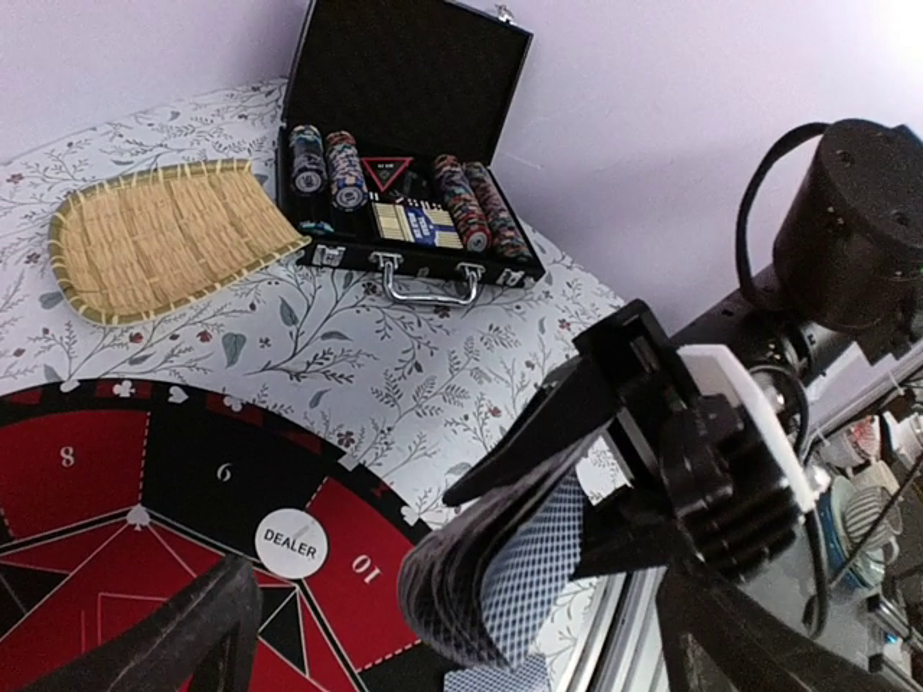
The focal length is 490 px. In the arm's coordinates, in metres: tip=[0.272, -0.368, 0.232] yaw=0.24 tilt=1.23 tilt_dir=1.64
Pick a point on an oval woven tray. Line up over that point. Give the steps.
Oval woven tray: at (142, 244)
Where the gripper would land: (293, 653)
Offset right in the image: about -0.199 m
Offset up in the image: about 0.275 m
Image right, in the arm's axes = (cos(yaw), sin(yaw)) = (cos(0.24), sin(0.24)) = (0.971, 0.238)
Image up, in the arm's axes = (-sin(yaw), cos(yaw)) = (-0.238, 0.971)
Move = offset right * image right + offset up * image up = -0.199 * (0.971, 0.238) + 0.275 * (-0.238, 0.971) = (-0.259, 0.220) m
Target = tip + move = (0.272, -0.368) + (-0.259, 0.220) = (0.013, -0.148) m
Length of the move = sqrt((-0.259)^2 + 0.220^2) = 0.340 m
Lined up to begin with (within 0.02 m)? 0.340 >= 0.02, so no
